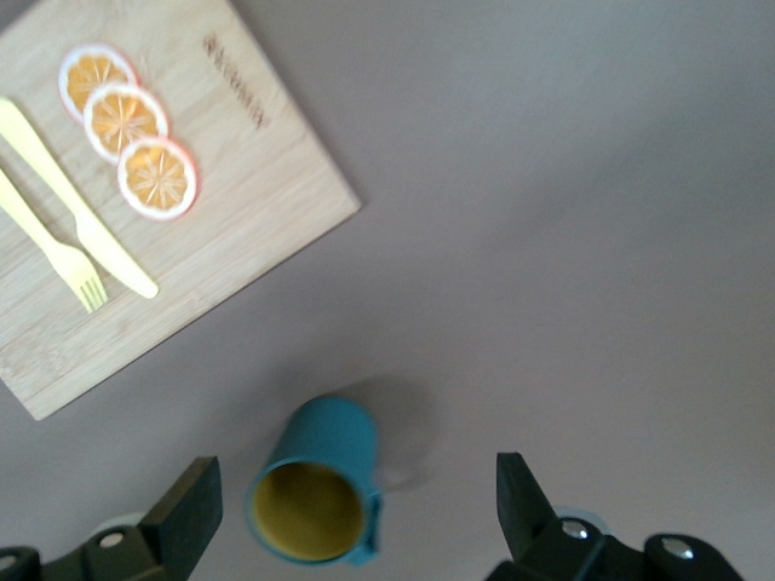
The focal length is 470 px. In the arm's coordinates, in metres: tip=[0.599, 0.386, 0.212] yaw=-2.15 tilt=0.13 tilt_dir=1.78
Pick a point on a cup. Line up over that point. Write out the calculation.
Cup: pixel (294, 517)
Spot straight below the gripper: (398, 313)
Offset right in the picture: about -0.072 m
Offset up in the picture: about -0.137 m
Picture right, in the arm's axes = (cos(yaw), sin(yaw)) = (cos(-2.15), sin(-2.15)) = (-0.547, -0.837)
Picture up, in the arm's axes = (-sin(yaw), cos(yaw)) = (0.837, -0.547)
Move = offset right * picture right + offset up * picture up = -0.072 * (-0.547, -0.837) + (-0.137) * (0.837, -0.547) = (-0.075, 0.135) m
Target = tip + move = (0.599, 0.386) + (-0.075, 0.135) = (0.524, 0.521) m
Length of the move = sqrt((-0.075)^2 + 0.135^2) = 0.154 m
Lined up already (within 0.02 m)? 0.154 >= 0.02, so no
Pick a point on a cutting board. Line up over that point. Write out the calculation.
Cutting board: pixel (273, 193)
Spot straight below the gripper: (398, 313)
Offset right in the picture: about -0.087 m
Offset up in the picture: about 0.093 m
Picture right, in the arm's axes = (cos(yaw), sin(yaw)) = (cos(-2.15), sin(-2.15)) = (-0.547, -0.837)
Picture up, in the arm's axes = (-sin(yaw), cos(yaw)) = (0.837, -0.547)
Move = offset right * picture right + offset up * picture up = -0.087 * (-0.547, -0.837) + 0.093 * (0.837, -0.547) = (0.125, 0.022) m
Target = tip + move = (0.599, 0.386) + (0.125, 0.022) = (0.724, 0.408) m
Length of the move = sqrt(0.125^2 + 0.022^2) = 0.127 m
Lined up already (within 0.02 m)? 0.127 >= 0.02, so no
